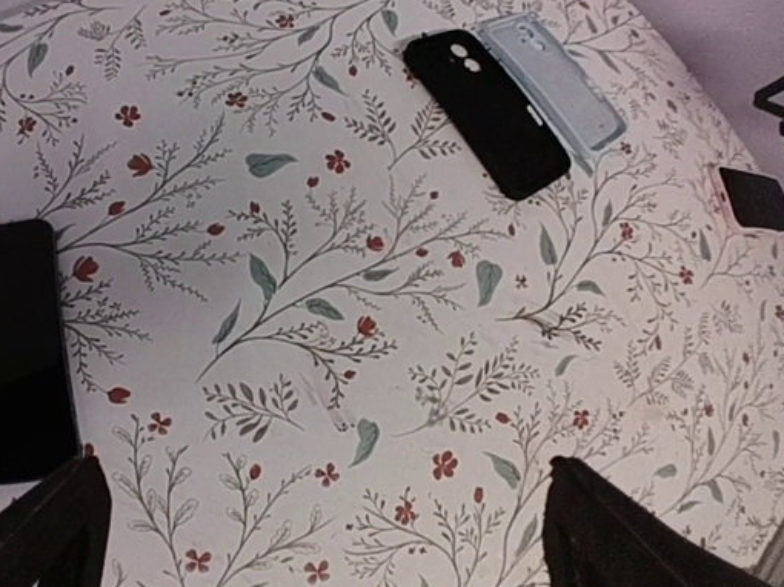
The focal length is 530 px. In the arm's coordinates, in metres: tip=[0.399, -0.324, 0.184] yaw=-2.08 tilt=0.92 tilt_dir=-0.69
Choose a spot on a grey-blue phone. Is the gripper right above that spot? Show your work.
Grey-blue phone: pixel (584, 120)
Where the gripper would land: (247, 476)
Gap right in the picture ≈ 0.270 m
Gap up in the picture ≈ 0.267 m
Picture right, in the arm's axes = (cos(yaw), sin(yaw)) = (cos(-2.08), sin(-2.08)) = (-0.487, -0.873)
Picture up, in the arm's axes = (-sin(yaw), cos(yaw)) = (0.873, -0.487)
Move = gap right × picture right + gap up × picture up = 0.270 × (-0.487, -0.873) + 0.267 × (0.873, -0.487) = (0.102, -0.366) m
Target = tip + move = (0.399, -0.324) + (0.102, -0.366) = (0.501, -0.690) m
Distance to move = √(0.102² + (-0.366)²) = 0.380 m
Lined up (within 0.02 m)? 0.380 ≥ 0.02, so no
